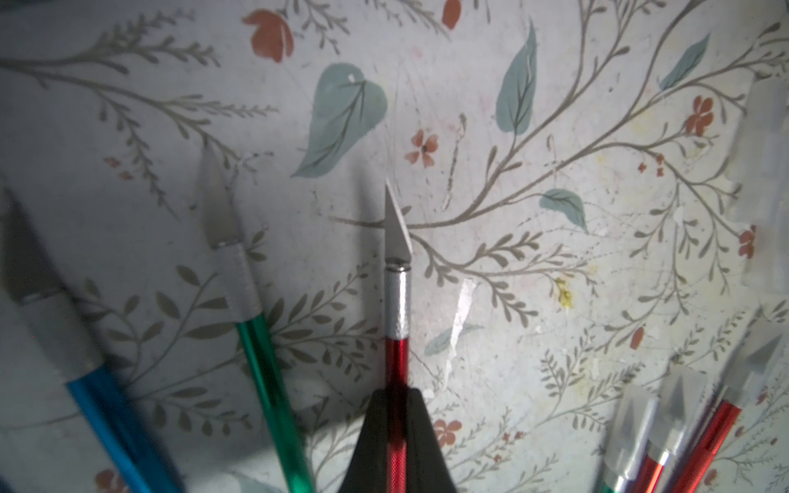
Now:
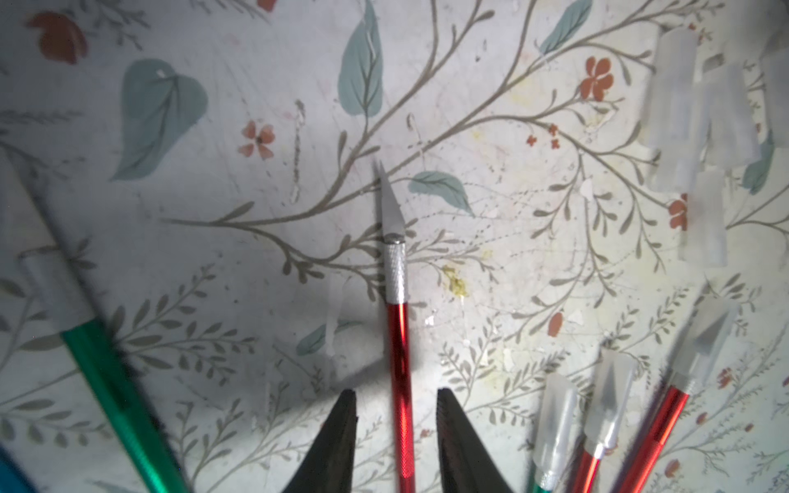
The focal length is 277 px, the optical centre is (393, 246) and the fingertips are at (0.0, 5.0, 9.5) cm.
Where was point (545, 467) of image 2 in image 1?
[620, 471]
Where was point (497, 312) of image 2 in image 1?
[593, 324]
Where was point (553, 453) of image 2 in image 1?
[631, 458]
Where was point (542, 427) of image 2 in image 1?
[617, 433]
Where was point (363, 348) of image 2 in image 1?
[480, 352]
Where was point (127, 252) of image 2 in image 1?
[295, 247]
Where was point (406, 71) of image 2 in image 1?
[553, 95]
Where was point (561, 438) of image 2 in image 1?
[639, 444]
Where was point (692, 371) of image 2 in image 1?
[746, 387]
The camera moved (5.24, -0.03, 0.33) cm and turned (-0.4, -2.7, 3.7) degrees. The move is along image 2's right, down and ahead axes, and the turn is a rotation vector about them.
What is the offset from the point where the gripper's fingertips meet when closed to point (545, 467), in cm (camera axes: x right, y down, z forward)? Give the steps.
Match in image 1: (620, 471)
Lens distortion: small
Corrected for the turn = (620, 471) rotated by (0.4, 2.7, -3.7) degrees = (656, 461)
Disparity in x = 656 - 545 = 111 px
Pixels from centre = 656 - 393 = 263 px
Depth = (focal length × move right - pixels from centre × move ahead) / disparity = (277 × 5.24 - 263 × 0.33) / 111 = (1451.48 - 86.79) / 111 = 1364.69 / 111 = 12.3 cm
Right of the camera ≈ 6.8 cm
Down from the camera ≈ 9.3 cm
From the fingertips = (right, down, depth) - fingertips = (6.8, 9.3, 12.3) - (0.0, 5.0, 9.5) = (6.8, 4.3, 2.8) cm
If I closed now, would that point be between the fingertips? no
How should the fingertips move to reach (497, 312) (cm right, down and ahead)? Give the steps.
Match in image 1: (593, 324)
Lens distortion: small
Corrected for the turn = (593, 324) rotated by (0.4, 2.7, -3.7) degrees = (618, 311)
Disparity in x = 618 - 497 = 121 px
Pixels from centre = 618 - 393 = 225 px
Depth = (focal length × move right - pixels from centre × move ahead) / disparity = (277 × 5.24 - 225 × 0.33) / 121 = (1451.48 - 74.25) / 121 = 1377.23 / 121 = 11.4 cm
Right of the camera = (x - centre x) × depth / focal length = (497 - 393) × 11.4 / 277 = 4.3 cm
Down from the camera = (y - centre y) × depth / focal length = (312 - 246) × 11.4 / 277 = 2.7 cm
From the fingertips = (right, down, depth) - fingertips = (4.3, 2.7, 11.4) - (0.0, 5.0, 9.5) = (4.3, -2.3, 1.9) cm
If I closed now, would that point be between the fingertips? no
